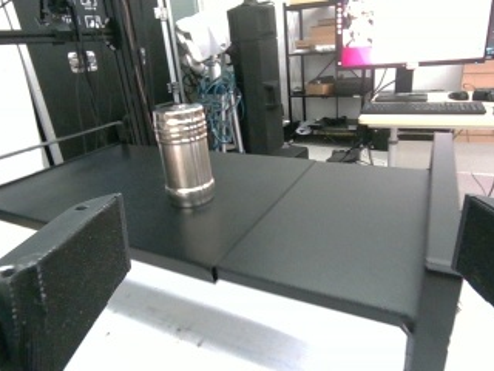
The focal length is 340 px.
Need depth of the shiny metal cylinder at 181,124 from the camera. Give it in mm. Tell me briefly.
From the lens, the shiny metal cylinder at 181,124 is about 255 mm away.

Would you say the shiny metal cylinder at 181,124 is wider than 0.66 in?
Yes.

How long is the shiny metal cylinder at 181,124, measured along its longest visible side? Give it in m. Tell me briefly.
The real-world length of the shiny metal cylinder at 181,124 comes to approximately 0.080 m.

